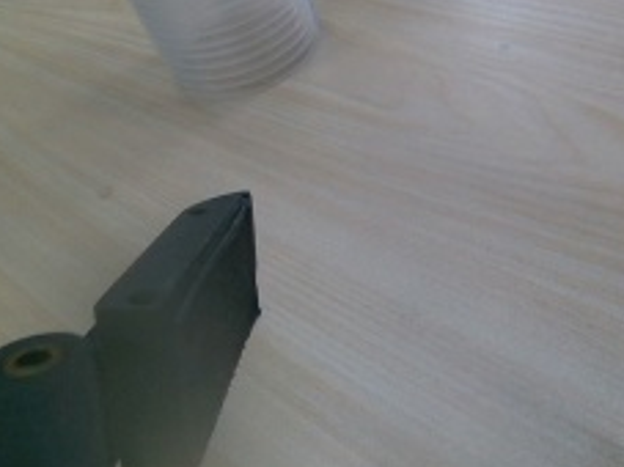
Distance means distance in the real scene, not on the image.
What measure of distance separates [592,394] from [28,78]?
0.954 ft

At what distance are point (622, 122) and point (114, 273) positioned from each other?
0.174 metres

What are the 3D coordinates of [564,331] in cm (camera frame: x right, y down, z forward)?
(6.4, 2.5, 14.7)

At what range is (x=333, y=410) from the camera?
15.5 cm

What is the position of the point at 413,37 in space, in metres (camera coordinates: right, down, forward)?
(0.042, -0.082, 0.242)

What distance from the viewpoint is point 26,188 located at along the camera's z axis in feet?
0.826

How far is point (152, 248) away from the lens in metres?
0.085

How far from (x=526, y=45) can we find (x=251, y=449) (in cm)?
17.1

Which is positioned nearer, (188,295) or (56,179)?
(188,295)

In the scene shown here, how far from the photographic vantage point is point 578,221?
16.5 centimetres

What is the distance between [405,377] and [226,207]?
0.262ft

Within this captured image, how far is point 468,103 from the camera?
0.682 feet

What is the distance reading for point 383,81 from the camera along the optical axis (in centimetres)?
23.0

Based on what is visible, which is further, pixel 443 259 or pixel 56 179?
pixel 56 179

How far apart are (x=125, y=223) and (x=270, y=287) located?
68mm

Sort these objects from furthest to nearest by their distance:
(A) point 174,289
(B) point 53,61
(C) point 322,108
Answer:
(B) point 53,61
(C) point 322,108
(A) point 174,289

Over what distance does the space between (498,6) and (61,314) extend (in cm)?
20.0

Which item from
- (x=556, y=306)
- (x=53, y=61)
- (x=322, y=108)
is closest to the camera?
(x=556, y=306)

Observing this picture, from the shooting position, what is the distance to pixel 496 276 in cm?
16.3

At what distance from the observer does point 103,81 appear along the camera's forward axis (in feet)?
0.945

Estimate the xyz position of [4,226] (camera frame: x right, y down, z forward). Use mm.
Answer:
(-114, -3, 241)

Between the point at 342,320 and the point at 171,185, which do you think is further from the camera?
the point at 171,185

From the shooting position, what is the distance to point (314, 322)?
172 millimetres
